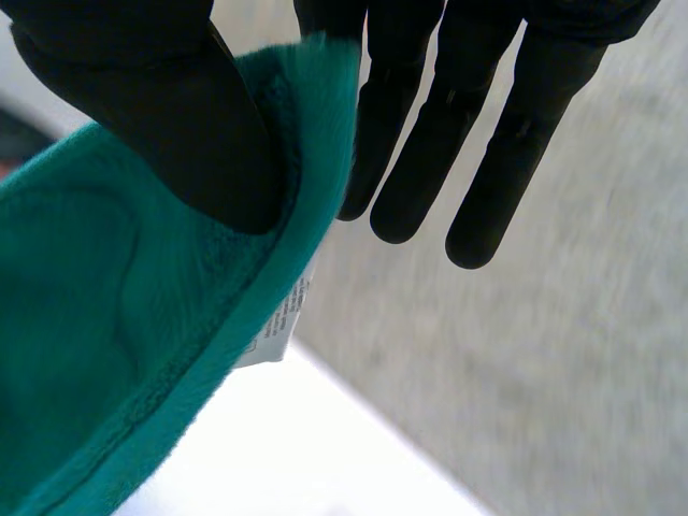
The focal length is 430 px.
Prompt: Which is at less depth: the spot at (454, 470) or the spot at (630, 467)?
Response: The spot at (630, 467).

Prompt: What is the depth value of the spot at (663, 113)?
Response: 0.534 m.

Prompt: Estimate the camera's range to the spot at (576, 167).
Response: 0.568 m.

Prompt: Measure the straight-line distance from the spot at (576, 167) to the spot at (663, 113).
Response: 0.117 m.

